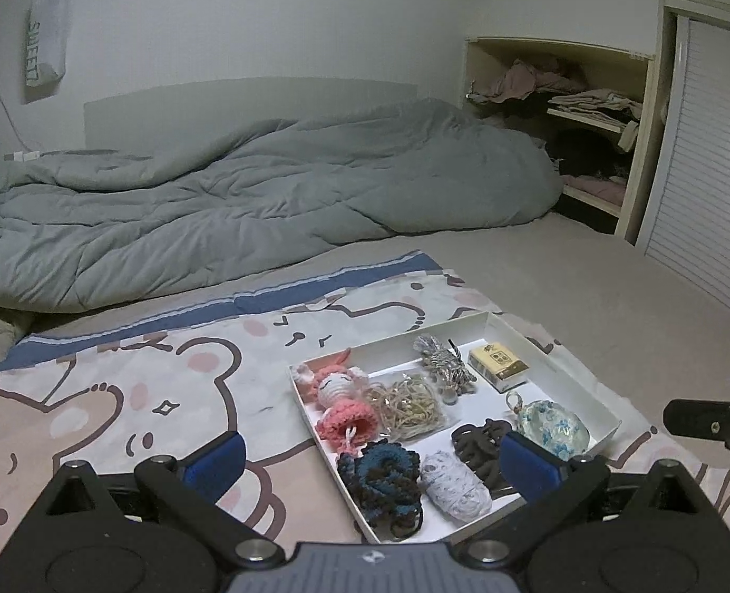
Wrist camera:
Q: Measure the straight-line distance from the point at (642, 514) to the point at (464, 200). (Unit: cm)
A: approximately 103.5 cm
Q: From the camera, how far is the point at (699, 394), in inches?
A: approximately 19.1 in
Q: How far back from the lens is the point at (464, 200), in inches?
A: approximately 40.2 in
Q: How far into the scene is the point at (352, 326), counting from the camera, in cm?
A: approximately 60.9 cm
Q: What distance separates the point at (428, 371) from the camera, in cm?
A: approximately 51.9 cm
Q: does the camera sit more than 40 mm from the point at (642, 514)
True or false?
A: true
